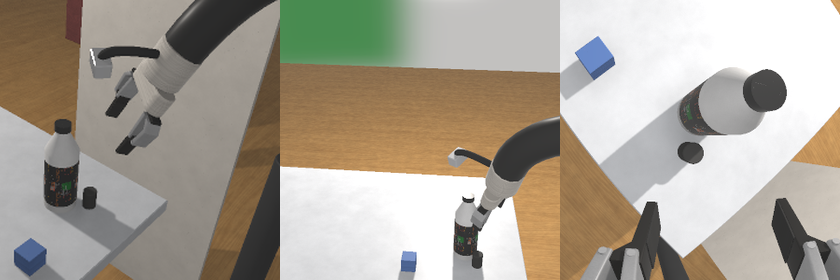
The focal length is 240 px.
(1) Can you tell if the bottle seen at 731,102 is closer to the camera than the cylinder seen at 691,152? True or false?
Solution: True.
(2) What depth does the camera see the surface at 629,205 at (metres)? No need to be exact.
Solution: Its depth is about 1.06 metres.
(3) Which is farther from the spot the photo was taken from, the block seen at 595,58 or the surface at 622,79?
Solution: The surface at 622,79 is the more distant one.
